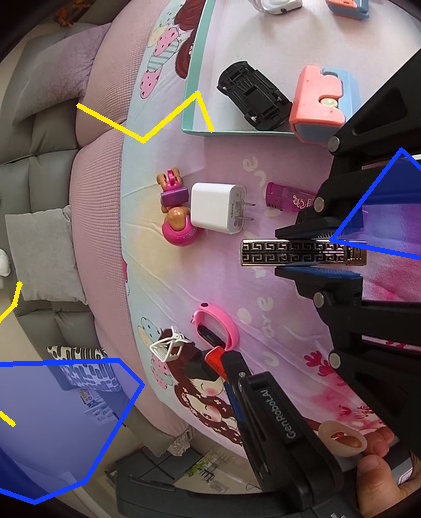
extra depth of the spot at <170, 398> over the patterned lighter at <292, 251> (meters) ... 0.28
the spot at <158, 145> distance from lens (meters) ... 0.21
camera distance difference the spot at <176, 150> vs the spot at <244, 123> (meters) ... 0.05
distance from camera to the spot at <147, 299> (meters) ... 0.31
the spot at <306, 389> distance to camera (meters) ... 0.18
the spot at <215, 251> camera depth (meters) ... 0.20
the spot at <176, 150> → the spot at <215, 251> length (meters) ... 0.12
